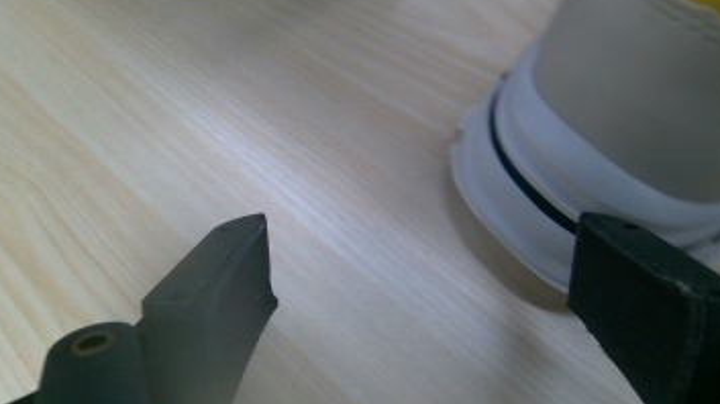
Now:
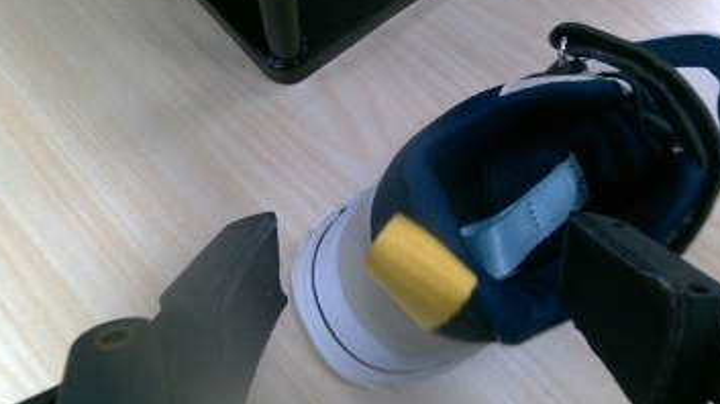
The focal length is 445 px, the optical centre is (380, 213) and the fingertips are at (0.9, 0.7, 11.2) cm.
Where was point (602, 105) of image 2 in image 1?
out of view
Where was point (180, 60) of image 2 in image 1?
out of view
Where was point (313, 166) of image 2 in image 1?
[431, 51]
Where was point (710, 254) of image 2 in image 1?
out of view
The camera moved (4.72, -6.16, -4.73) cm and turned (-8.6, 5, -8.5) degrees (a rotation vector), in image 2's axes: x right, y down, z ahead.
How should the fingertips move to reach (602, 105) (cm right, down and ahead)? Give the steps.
In image 1: out of view, so can't triangulate
Depth by eye: about 13.6 cm
Right of the camera = (x - centre x) * depth / focal length = (602 - 380) * 13.6 / 445 = 6.8 cm
Down from the camera = (y - centre y) * depth / focal length = (105 - 213) * 13.6 / 445 = -3.3 cm
From the fingertips = (right, down, depth) - fingertips = (6.8, -3.3, 13.6) - (0.9, 0.7, 11.2) = (5.9, -4.0, 2.4) cm
Between the fingers? no
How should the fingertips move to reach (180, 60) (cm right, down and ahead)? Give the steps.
In image 1: out of view, so can't triangulate
Depth by eye: about 21.5 cm
Right of the camera: about -9.8 cm
Down from the camera: about -7.5 cm
From the fingertips = (right, down, depth) - fingertips = (-9.8, -7.5, 21.5) - (0.9, 0.7, 11.2) = (-10.7, -8.2, 10.3) cm
Between the fingers? no
